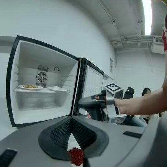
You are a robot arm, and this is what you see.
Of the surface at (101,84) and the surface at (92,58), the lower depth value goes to the surface at (101,84).
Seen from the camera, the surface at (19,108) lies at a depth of 22.0 centimetres.
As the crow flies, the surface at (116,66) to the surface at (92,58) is 224.1 centimetres.
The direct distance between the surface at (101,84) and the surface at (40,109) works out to 68.9 centimetres.
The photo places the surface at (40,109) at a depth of 33.4 centimetres.
